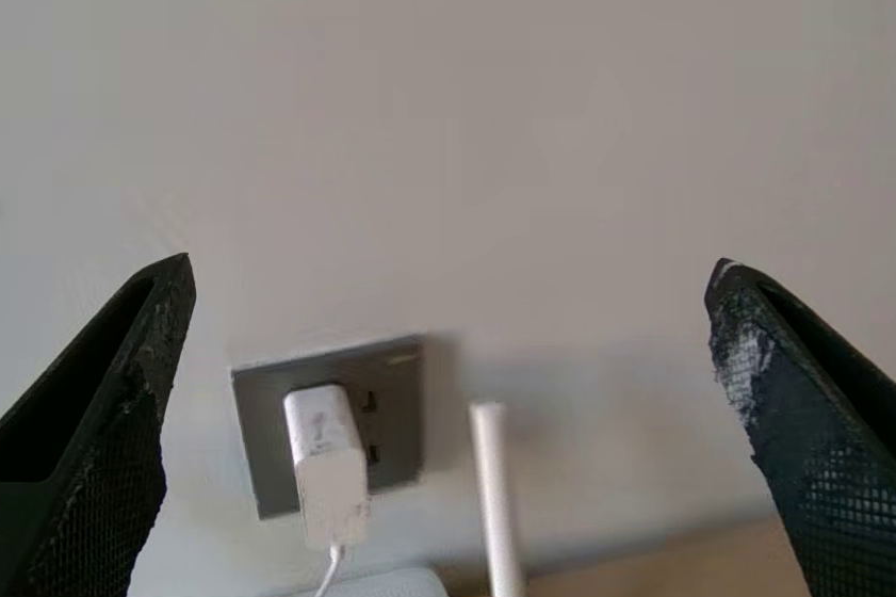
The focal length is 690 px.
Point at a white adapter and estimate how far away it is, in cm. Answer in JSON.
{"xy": [324, 445], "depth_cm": 29.6}
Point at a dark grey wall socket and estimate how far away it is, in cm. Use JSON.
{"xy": [376, 368], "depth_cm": 32.3}
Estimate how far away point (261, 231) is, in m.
0.281
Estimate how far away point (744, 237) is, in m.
0.340
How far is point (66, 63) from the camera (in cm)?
23.8
